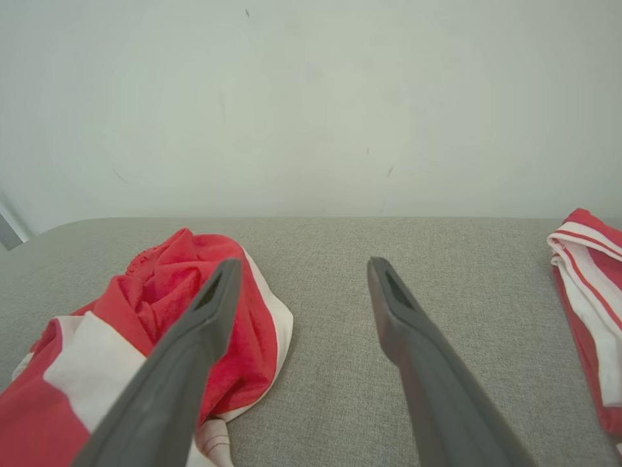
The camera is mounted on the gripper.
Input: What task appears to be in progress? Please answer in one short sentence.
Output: The gripper appears to be handling or folding fabric items.
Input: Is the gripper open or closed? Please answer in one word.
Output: Open
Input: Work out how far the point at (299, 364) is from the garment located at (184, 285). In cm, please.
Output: ~9.1 cm
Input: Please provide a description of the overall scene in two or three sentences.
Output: Two red and white pieces of fabric lie on a grey surface in front of a pale, plain wall. The one on the left is crumpled, while the one at the right edge appears more neatly folded and is only partly in view. Two dark gripper fingers extend into the view from the bottom.
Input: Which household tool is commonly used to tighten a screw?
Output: A screwdriver
